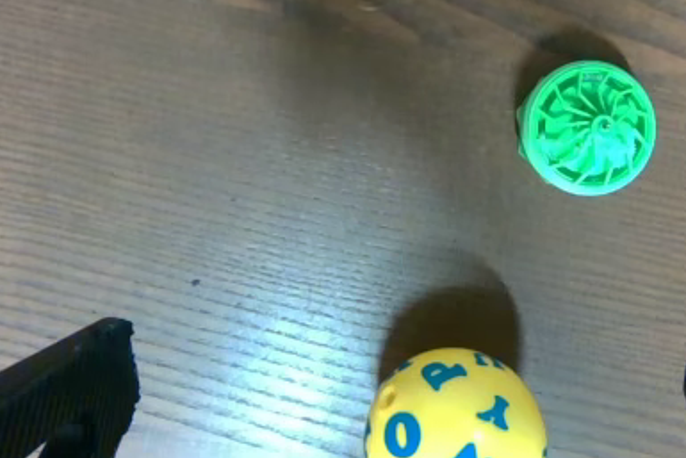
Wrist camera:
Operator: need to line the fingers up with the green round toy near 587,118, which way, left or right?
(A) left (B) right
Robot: (B) right
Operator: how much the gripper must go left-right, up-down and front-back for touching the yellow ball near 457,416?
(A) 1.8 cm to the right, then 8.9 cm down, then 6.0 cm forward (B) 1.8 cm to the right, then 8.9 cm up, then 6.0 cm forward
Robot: (A) 1.8 cm to the right, then 8.9 cm down, then 6.0 cm forward
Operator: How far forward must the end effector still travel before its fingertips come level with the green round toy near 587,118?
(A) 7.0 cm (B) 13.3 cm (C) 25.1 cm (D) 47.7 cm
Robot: (B) 13.3 cm
